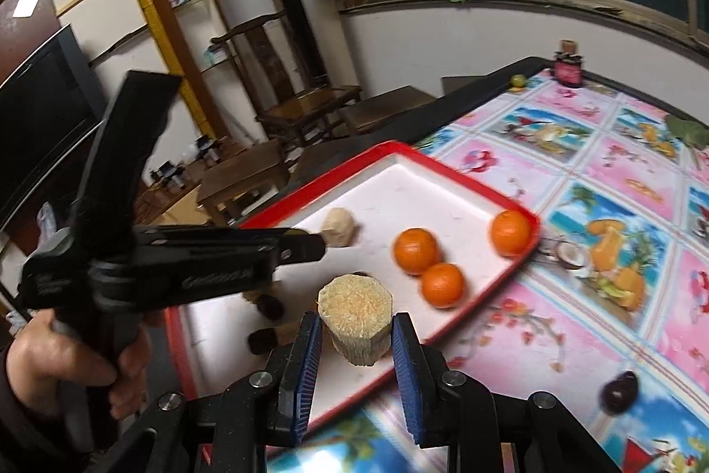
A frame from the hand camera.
How far does the pale sugarcane chunk near <355, 307> lie from the point of view of this shot? Give it in millimeters.
=> roughly 120 millimetres
Can I get the width of the pale sugarcane chunk near <355, 307>? Give it in millimeters.
=> roughly 27 millimetres
How far away from the viewer does the dark fruit near <269, 305> sit? Give it in millimeters.
=> roughly 236 millimetres
